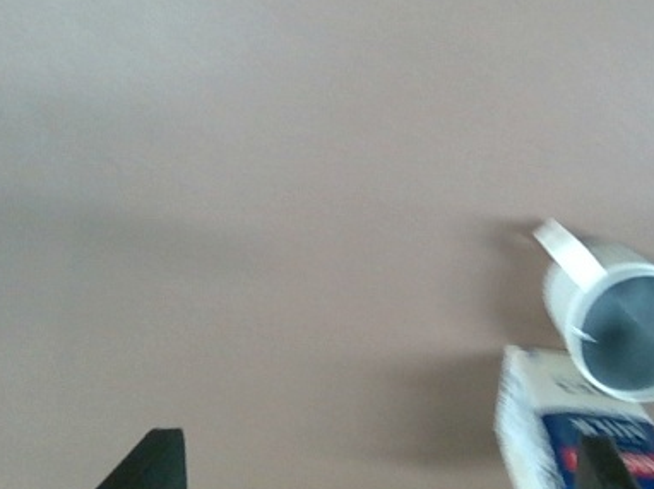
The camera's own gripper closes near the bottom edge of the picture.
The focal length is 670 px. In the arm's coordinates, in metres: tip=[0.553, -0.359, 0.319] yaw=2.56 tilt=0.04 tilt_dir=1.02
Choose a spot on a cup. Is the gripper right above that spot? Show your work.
Cup: pixel (632, 324)
Where the gripper would land: (408, 248)
Error right in the picture ≈ 0.162 m
Error up in the picture ≈ -0.057 m
Picture right, in the arm's axes = (cos(yaw), sin(yaw)) = (cos(2.56), sin(2.56)) = (-0.836, 0.549)
Picture up, in the arm's axes = (-sin(yaw), cos(yaw)) = (-0.549, -0.836)
Move = error right × picture right + error up × picture up = 0.162 × (-0.836, 0.549) + (-0.057) × (-0.549, -0.836) = (-0.104, 0.137) m
New position = tip + move = (0.553, -0.359) + (-0.104, 0.137) = (0.449, -0.222) m
Distance to move = √((-0.104)² + 0.137²) = 0.172 m
Lined up (within 0.02 m)? 0.172 ≥ 0.02, so no
